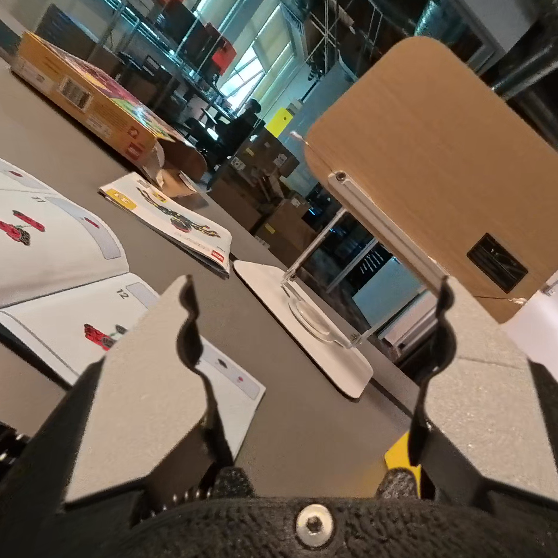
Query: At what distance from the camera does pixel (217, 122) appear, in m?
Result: 4.183 m
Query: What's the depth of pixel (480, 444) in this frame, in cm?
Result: 5.9 cm
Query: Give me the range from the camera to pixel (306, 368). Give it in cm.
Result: 33.2 cm
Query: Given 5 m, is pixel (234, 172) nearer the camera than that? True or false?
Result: True
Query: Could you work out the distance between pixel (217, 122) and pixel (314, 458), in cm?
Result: 448.9 cm
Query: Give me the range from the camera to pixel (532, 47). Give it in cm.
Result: 235.5 cm
